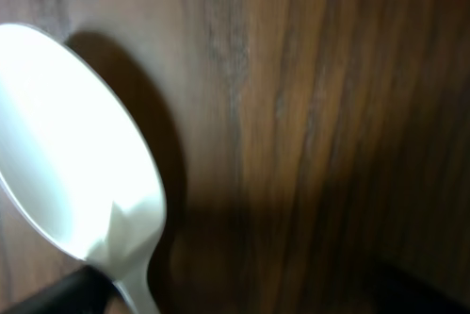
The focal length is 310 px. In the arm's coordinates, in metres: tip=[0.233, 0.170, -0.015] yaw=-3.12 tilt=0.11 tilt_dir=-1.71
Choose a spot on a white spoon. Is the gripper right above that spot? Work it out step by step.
White spoon: pixel (68, 152)
Spot straight below the gripper: (233, 274)
Offset right in the image ≈ -0.044 m
Offset up in the image ≈ 0.041 m
Image right, in the arm's axes = (cos(yaw), sin(yaw)) = (cos(-3.12), sin(-3.12)) = (-1.000, -0.022)
Image up, in the arm's axes = (-sin(yaw), cos(yaw)) = (0.022, -1.000)
Move = offset right × image right + offset up × image up = -0.044 × (-1.000, -0.022) + 0.041 × (0.022, -1.000) = (0.045, -0.040) m
Target = tip + move = (0.233, 0.170) + (0.045, -0.040) = (0.278, 0.130) m
Distance to move = √(0.045² + (-0.040)²) = 0.060 m
Lined up (within 0.02 m)? 0.060 ≥ 0.02, so no
